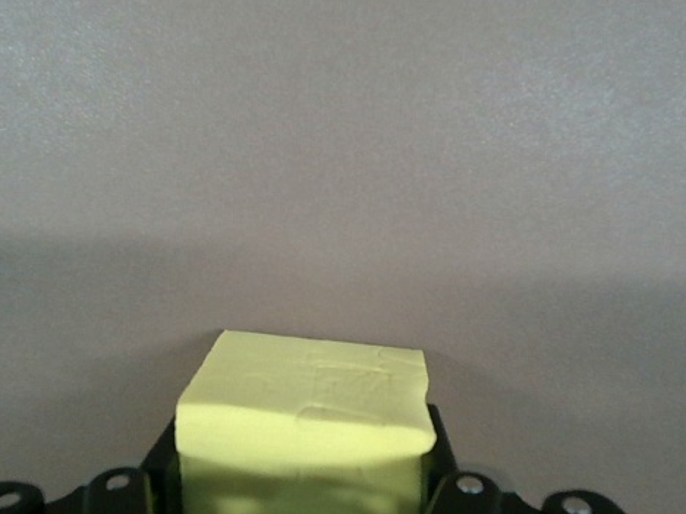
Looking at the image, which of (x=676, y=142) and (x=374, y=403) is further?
(x=676, y=142)

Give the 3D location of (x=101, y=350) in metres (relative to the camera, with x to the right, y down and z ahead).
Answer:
(-0.079, 0.031, 0.187)

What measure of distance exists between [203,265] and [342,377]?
0.062 metres

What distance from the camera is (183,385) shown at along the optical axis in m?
0.189

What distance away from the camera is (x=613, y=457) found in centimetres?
19.3

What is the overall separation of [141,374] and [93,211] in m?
0.055

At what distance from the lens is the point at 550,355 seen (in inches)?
7.43

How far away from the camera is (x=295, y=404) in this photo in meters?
0.135

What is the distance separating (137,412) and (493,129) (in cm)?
14.9

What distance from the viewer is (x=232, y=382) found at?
0.141 meters

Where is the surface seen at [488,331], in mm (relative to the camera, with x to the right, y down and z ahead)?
(48, 24, 188)

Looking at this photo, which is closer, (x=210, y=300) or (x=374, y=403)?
(x=374, y=403)

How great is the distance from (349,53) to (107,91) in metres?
0.077

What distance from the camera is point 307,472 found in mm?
130

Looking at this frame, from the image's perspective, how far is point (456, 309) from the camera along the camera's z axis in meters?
0.187

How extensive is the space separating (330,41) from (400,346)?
0.100 m

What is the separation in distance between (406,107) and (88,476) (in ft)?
0.530

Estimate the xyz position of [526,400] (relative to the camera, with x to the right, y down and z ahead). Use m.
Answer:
(0.061, 0.048, 0.190)

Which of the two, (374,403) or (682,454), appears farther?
(682,454)

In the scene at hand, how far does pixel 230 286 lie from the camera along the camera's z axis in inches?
7.28

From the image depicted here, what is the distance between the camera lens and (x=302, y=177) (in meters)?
0.181
